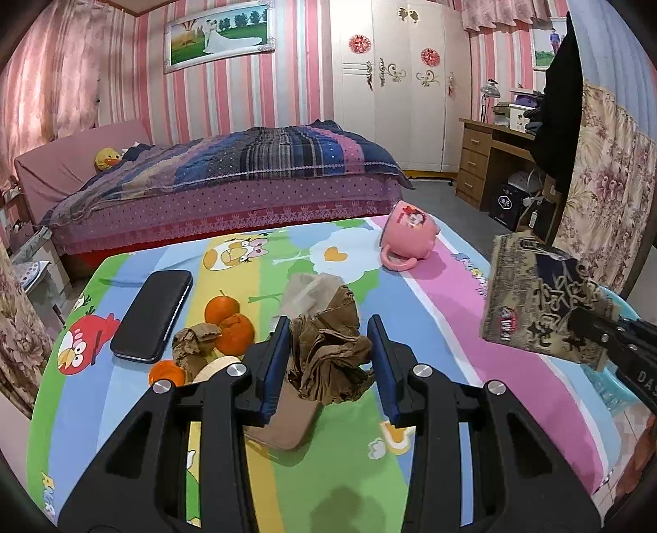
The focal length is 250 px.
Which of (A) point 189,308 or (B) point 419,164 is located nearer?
(A) point 189,308

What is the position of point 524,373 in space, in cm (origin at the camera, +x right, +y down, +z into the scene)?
(20.8, 11.9, 18.8)

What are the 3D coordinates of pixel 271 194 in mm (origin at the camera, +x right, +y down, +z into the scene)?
(-239, -277, 1022)

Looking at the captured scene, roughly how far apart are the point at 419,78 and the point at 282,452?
2.81 meters

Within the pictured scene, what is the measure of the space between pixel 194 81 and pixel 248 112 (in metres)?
0.82

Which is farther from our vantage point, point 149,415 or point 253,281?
point 253,281

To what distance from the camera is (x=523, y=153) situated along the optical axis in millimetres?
1199

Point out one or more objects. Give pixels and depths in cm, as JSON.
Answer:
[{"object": "wooden desk", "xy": [489, 160], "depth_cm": 157.1}, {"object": "cartoon-print table", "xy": [431, 295], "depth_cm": 29.8}, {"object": "tipped pink mug", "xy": [409, 238], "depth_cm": 33.4}, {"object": "grey cloth", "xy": [308, 287], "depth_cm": 26.3}, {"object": "bed", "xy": [230, 185], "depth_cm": 97.1}, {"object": "black phone", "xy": [154, 314], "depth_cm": 25.6}]

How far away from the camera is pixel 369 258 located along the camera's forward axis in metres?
0.37

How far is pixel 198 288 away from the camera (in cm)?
31.8

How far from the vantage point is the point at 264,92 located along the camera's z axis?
2320mm

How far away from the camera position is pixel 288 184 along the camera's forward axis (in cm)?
101.0

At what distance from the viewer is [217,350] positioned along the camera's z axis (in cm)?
23.6

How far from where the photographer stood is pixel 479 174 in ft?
5.66

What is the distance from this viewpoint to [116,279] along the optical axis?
1.077ft

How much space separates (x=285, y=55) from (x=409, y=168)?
189.9 cm

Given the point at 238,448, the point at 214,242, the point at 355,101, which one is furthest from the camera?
the point at 355,101

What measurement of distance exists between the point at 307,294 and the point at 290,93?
9.469ft
